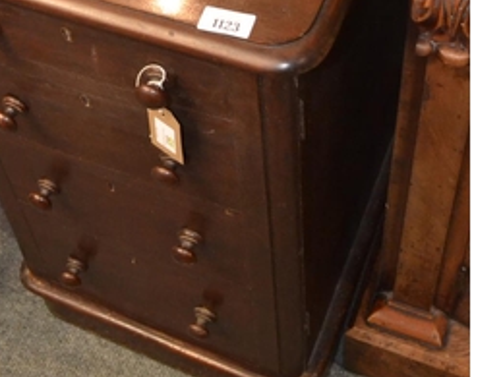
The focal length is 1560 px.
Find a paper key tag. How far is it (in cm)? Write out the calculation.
Pixel: (165, 132)
Opposite edges: (153, 109), (180, 163)
Size in pixels = √((180 - 153)² + (163 - 109)²) = 60 px
Real size ≈ 4.9 cm
Depth = focal length × real size / size in pixels = 1560 × 4.9 / 60 = 127.4 cm
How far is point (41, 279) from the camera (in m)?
1.651
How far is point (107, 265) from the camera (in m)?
1.535
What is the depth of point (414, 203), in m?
1.389
